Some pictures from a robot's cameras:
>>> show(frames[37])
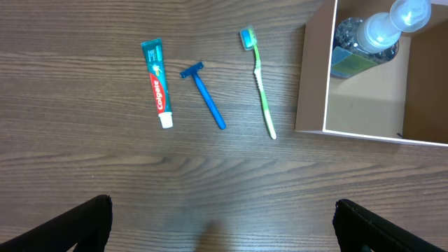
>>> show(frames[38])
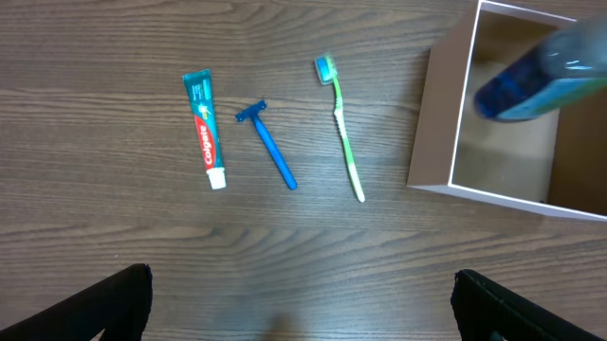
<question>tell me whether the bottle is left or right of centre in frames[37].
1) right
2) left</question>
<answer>1</answer>
